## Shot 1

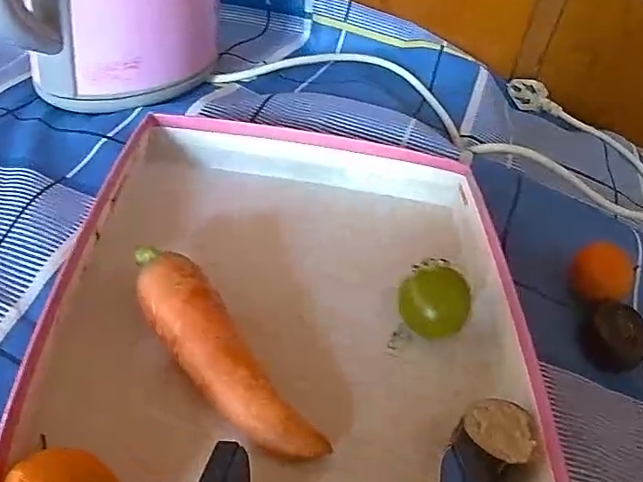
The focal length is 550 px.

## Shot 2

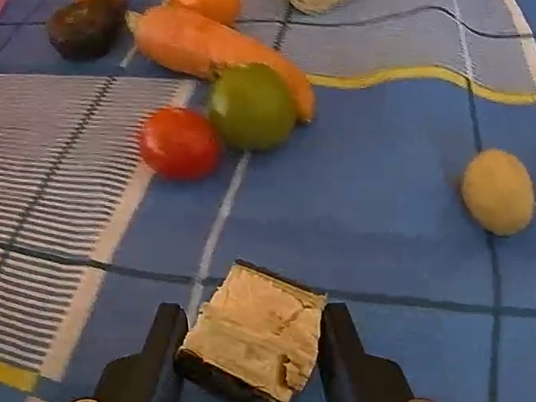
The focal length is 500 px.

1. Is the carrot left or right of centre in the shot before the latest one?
Left
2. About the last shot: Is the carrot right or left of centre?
Left
